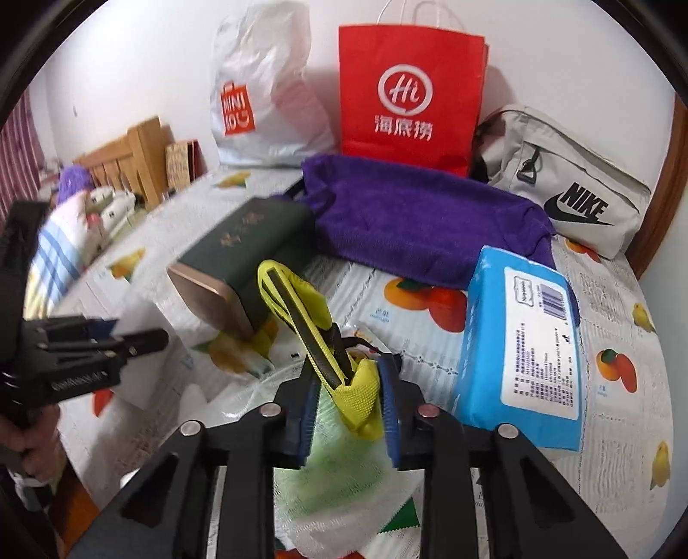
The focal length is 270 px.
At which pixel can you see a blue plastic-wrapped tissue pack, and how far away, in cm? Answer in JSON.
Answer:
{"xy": [519, 345], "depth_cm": 13.8}

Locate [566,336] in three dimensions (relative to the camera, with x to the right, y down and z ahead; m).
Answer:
(0.154, 0.031, 0.140)

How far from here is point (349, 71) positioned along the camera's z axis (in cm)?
31.8

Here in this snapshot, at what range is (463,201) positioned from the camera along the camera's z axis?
0.360 metres

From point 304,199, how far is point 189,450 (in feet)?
1.032

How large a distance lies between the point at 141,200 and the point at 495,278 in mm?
1265

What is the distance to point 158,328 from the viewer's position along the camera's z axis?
0.543 ft

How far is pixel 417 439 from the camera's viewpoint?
69 millimetres

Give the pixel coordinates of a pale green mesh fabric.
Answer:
[340,465]

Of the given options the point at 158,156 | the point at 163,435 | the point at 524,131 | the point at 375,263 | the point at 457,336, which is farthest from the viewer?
the point at 158,156

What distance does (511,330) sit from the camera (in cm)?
14.6

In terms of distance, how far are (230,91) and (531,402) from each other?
1.787 ft

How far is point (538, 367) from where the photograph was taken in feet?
0.416

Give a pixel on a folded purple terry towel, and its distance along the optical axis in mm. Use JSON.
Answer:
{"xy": [426, 222], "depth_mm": 318}

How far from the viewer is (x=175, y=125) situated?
24.38 inches

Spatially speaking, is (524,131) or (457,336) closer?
(457,336)

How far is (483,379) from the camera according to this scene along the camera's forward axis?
0.418ft

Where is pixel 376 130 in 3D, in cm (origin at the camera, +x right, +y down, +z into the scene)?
(4.4, -26.8, 38.0)

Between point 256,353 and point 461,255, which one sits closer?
point 256,353
